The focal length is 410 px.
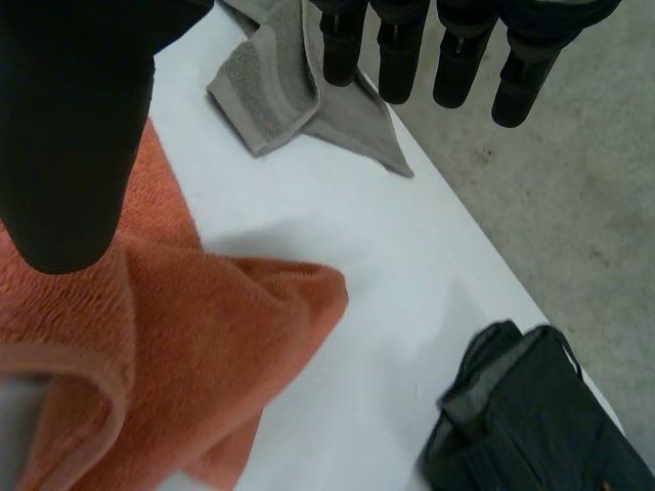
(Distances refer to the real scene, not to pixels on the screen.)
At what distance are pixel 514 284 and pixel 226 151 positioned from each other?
45.5cm

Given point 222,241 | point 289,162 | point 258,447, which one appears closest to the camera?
point 258,447

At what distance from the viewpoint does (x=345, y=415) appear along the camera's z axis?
26.8 centimetres

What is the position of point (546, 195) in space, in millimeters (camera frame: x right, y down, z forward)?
(310, -65, 560)

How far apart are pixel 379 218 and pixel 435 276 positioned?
0.296ft

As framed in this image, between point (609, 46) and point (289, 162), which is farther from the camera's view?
point (609, 46)

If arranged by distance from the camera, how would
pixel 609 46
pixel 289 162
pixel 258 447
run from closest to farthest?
pixel 258 447
pixel 289 162
pixel 609 46

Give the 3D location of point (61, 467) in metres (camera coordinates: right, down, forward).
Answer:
(-0.099, 0.085, 0.150)

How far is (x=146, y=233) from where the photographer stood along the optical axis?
0.241m

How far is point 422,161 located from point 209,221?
1.365 ft

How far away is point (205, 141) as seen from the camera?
325 mm

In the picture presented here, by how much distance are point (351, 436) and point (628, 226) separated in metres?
0.475

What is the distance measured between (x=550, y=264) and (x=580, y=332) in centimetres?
10.8

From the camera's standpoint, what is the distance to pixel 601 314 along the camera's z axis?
55.6cm

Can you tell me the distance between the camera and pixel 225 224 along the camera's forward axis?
292 mm

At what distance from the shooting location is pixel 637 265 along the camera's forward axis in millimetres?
518

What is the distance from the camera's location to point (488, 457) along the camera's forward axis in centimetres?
23.6

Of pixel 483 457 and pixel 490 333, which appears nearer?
pixel 483 457

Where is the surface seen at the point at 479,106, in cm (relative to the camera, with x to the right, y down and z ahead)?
(22.5, -19.6, 58.1)

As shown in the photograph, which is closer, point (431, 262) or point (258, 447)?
point (258, 447)

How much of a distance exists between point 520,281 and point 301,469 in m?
0.492

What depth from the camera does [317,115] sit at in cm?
43.5

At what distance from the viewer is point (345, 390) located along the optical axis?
279 millimetres
